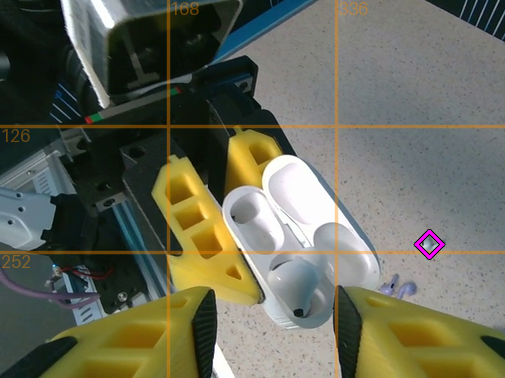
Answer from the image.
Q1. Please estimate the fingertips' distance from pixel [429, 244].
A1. Approximately 42.5 cm.

